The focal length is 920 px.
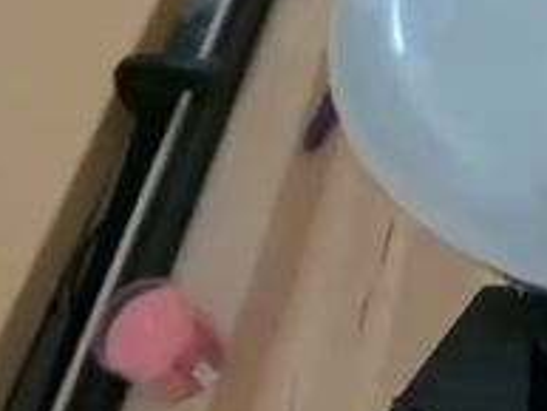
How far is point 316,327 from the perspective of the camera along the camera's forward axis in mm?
473

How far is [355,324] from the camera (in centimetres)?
46.2

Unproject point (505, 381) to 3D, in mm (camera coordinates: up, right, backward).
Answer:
(-15, 20, -76)

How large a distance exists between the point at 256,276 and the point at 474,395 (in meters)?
0.434

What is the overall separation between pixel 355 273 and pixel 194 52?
24.6 centimetres

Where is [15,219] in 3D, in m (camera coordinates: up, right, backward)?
(-0.008, -0.153, -0.601)

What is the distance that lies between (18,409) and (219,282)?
0.134 m

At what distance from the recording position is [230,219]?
1.765 feet

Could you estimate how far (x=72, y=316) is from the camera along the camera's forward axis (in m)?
0.574

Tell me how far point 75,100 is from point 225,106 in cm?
11.6

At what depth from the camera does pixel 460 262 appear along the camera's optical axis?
45.4cm

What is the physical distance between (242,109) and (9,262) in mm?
164

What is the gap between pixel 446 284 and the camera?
450mm

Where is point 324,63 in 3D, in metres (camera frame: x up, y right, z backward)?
(0.088, 0.034, -0.575)

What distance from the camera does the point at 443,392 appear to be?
0.075 metres

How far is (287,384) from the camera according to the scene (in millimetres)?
462

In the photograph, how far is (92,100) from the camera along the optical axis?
0.635m
